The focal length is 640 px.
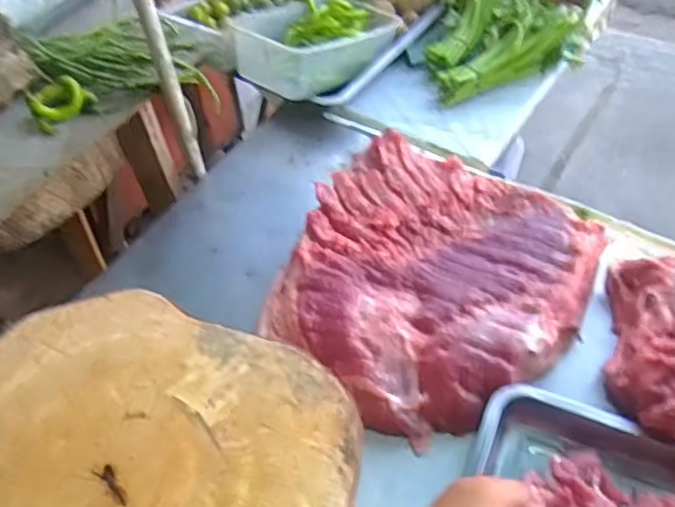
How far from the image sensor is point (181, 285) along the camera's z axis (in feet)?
2.69

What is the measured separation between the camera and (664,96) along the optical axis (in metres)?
2.06

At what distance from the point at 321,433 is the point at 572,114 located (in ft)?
5.65

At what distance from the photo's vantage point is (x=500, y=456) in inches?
25.88

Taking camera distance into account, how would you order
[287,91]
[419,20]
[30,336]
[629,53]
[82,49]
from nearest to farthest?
[30,336] < [82,49] < [287,91] < [419,20] < [629,53]

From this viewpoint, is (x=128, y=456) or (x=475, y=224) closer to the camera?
(x=128, y=456)

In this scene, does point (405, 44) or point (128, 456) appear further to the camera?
point (405, 44)

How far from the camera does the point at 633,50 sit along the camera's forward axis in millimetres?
2344

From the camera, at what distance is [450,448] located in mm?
670

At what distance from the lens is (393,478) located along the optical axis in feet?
2.18

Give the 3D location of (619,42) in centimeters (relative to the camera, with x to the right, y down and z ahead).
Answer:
(104.2, -78.1, 237.1)

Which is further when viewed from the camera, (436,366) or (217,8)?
(217,8)

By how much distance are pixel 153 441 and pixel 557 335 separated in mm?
434

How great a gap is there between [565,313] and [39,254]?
1454 mm

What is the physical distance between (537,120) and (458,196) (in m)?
1.35

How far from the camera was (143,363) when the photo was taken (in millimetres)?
641

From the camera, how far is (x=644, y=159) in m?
1.95

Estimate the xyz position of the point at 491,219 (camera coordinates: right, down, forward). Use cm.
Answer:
(18.8, -4.1, 78.0)

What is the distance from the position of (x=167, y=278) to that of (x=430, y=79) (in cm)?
52.7

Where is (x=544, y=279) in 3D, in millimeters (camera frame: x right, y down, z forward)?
(235, 30, 727)

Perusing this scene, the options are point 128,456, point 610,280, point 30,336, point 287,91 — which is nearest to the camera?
point 128,456

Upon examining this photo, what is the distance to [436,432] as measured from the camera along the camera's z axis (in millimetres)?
679

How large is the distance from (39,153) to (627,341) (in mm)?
704
